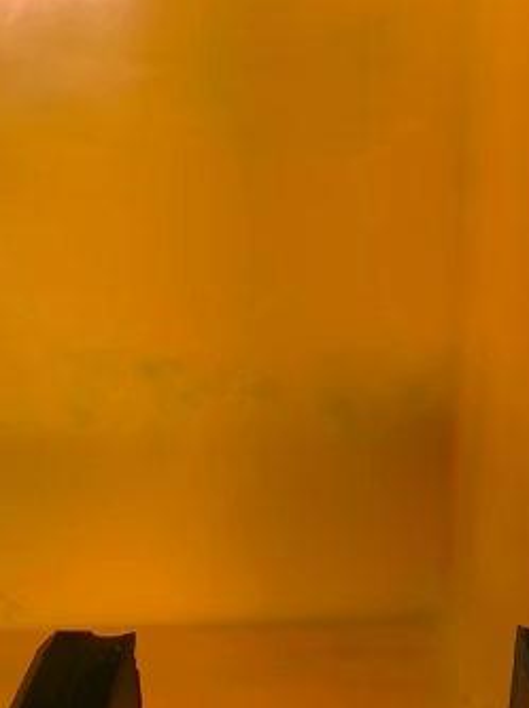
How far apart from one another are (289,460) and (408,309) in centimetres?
4.5

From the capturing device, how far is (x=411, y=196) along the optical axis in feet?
0.558

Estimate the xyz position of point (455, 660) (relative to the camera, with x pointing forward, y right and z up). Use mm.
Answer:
(201, 45, -71)

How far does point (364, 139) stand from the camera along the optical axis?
0.166 metres

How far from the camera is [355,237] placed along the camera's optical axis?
6.86 inches

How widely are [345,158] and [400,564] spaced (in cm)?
10.0

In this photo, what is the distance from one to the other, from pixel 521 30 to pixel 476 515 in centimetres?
10.6

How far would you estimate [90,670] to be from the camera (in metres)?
0.097

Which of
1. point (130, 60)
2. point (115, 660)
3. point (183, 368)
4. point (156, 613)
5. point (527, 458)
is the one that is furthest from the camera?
point (156, 613)

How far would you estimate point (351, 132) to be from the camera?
16.6 cm

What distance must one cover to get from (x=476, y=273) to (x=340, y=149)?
39mm

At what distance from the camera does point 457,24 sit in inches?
6.14

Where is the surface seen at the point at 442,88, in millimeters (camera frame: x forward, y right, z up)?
(161, 36, 53)

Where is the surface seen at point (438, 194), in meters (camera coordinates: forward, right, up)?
(0.170, 0.036, 0.033)

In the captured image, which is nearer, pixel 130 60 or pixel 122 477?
pixel 130 60

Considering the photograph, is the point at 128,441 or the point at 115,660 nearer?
the point at 115,660

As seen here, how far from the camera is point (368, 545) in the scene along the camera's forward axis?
205 mm

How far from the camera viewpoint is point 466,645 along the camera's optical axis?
0.647ft

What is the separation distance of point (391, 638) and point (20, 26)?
16.2cm

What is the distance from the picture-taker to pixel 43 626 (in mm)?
218

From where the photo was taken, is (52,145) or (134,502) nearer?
(52,145)

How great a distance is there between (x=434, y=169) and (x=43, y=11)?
0.273 feet

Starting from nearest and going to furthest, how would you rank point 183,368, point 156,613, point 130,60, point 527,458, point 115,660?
point 115,660, point 527,458, point 130,60, point 183,368, point 156,613
